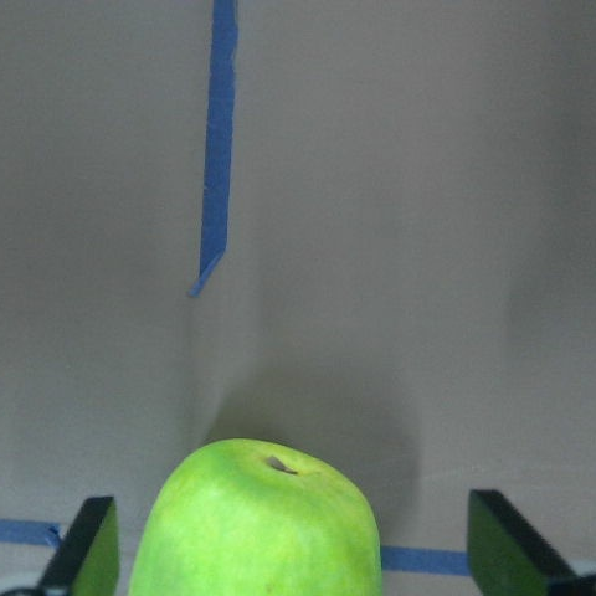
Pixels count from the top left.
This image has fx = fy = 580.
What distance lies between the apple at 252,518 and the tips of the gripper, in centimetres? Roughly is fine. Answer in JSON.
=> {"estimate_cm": 2}
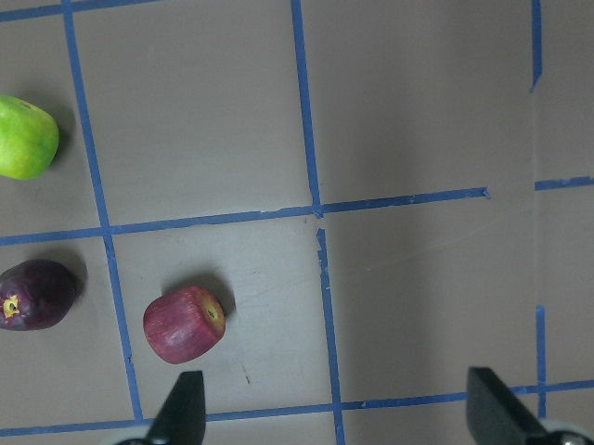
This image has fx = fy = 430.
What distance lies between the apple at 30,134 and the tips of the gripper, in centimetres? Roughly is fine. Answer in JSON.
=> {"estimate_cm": 40}
